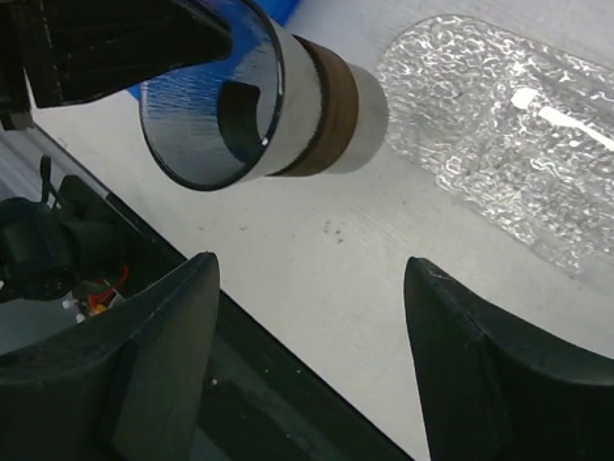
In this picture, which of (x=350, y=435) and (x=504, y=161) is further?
(x=350, y=435)

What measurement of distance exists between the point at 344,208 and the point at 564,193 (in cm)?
17.1

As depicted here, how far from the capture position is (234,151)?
252mm

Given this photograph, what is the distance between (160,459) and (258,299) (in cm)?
39.5

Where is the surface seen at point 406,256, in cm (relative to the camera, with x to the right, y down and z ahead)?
(8.0, 2.0, 41.7)

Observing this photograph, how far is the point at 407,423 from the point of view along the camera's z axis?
1.415 ft

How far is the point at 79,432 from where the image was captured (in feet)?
0.211

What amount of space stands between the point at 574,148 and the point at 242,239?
0.293m

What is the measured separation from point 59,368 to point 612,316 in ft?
1.225

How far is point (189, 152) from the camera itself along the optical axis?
23.4 centimetres

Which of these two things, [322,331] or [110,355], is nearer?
[110,355]

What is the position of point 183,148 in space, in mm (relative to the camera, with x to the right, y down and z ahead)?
(-56, -37, 234)

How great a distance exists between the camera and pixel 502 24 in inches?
14.36

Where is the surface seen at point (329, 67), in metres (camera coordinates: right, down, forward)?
(0.010, -0.073, 0.227)

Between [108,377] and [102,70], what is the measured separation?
0.542 feet

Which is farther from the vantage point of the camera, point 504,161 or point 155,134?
point 504,161

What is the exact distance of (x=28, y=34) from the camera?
0.175m

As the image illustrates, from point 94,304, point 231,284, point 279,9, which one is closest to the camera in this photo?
point 279,9

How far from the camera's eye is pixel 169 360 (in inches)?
4.01

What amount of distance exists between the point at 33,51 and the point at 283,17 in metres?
0.298

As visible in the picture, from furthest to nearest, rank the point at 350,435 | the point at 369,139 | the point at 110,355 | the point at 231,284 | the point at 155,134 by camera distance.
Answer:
the point at 231,284, the point at 350,435, the point at 369,139, the point at 155,134, the point at 110,355

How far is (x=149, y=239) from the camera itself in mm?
547

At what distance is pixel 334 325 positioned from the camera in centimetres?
45.6
